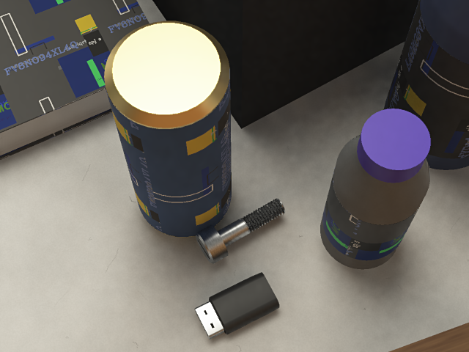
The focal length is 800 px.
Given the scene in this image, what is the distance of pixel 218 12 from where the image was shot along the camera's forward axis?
0.405 m

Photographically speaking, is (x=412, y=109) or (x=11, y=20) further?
(x=11, y=20)

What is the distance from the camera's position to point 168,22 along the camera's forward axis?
346 mm

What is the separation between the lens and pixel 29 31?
47.1 cm

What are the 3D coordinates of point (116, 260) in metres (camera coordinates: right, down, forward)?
(-0.065, 0.046, 0.440)

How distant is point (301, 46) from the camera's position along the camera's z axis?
431 mm

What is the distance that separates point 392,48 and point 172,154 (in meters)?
0.207

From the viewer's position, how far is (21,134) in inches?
18.04

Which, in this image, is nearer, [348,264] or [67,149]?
[348,264]

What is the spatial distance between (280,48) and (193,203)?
0.094 metres

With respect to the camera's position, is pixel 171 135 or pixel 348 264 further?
pixel 348 264

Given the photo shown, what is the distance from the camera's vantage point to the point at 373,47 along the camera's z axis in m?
0.482

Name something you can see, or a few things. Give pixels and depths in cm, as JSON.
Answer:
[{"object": "bolt", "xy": [236, 230], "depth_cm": 43.2}, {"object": "plug", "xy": [237, 306], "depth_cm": 41.8}]

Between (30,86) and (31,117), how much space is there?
0.021 metres

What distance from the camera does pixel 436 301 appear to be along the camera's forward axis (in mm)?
430

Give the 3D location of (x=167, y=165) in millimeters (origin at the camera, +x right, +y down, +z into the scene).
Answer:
(-30, -5, 359)

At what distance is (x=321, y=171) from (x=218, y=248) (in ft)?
0.264

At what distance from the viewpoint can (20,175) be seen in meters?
0.462
